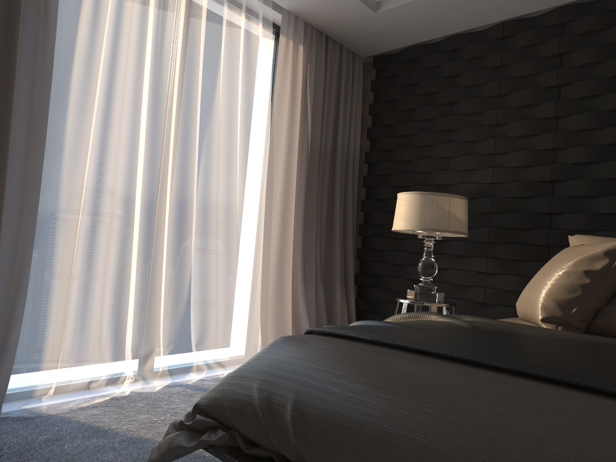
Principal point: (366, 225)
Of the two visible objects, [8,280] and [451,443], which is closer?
[451,443]

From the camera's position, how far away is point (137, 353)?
2900mm

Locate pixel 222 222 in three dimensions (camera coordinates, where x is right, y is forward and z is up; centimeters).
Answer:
(-91, 335, 2)

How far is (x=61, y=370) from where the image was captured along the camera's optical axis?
260 centimetres

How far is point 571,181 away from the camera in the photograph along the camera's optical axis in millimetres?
3157

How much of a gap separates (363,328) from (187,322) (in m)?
1.73

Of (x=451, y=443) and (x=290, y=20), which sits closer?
(x=451, y=443)

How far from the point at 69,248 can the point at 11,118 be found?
644 millimetres

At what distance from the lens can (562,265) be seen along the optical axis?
2.07 meters

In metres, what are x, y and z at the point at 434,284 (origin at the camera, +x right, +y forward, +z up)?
(0.48, 3.74, -0.42)

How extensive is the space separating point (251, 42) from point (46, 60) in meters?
1.36

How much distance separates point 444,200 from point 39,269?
207 cm

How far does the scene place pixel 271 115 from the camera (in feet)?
13.1

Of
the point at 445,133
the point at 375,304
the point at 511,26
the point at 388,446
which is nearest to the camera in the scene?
the point at 388,446

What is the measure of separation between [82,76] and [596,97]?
2.80 m

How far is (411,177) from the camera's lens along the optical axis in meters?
4.00

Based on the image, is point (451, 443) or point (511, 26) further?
point (511, 26)

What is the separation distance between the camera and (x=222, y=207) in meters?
3.35

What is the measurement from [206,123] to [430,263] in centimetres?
160

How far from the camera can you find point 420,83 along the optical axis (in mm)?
4031

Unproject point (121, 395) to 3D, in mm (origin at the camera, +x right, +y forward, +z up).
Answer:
(-1289, 2782, -892)

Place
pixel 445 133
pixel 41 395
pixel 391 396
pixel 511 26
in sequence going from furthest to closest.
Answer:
pixel 445 133, pixel 511 26, pixel 41 395, pixel 391 396

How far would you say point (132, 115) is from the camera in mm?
2786
